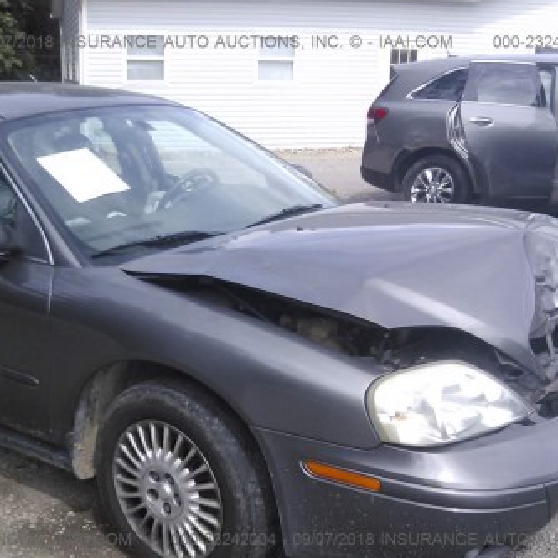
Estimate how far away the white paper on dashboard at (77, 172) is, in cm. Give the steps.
Endpoints: (36, 158), (129, 189)
Actual size ≈ 40.4 cm
Size in the image = √((129 - 36)² + (189 - 158)²) = 98 px
Focal length ≈ 900 px
Distance = focal length × actual size / size in the image = 900 × 40.4 / 98 = 371.0 cm
